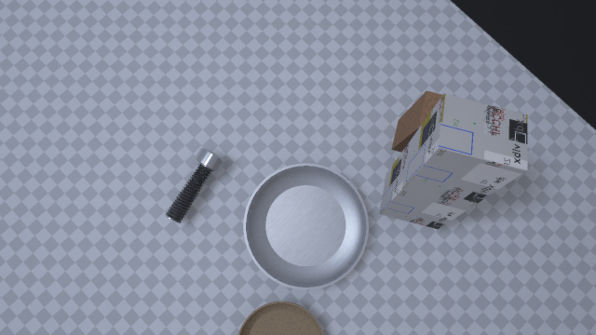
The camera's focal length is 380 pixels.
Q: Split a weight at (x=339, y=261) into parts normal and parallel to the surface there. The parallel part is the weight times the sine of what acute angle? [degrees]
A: 22 deg
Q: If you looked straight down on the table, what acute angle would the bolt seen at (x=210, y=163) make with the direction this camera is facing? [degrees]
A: 29 deg
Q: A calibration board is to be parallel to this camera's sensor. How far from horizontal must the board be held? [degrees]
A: 9 deg
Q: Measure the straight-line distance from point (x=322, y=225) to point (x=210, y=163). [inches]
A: 5 inches
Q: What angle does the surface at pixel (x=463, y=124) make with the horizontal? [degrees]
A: 16 deg
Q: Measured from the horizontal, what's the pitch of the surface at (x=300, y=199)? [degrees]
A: 0 deg
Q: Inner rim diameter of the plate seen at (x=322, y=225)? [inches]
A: 5 inches
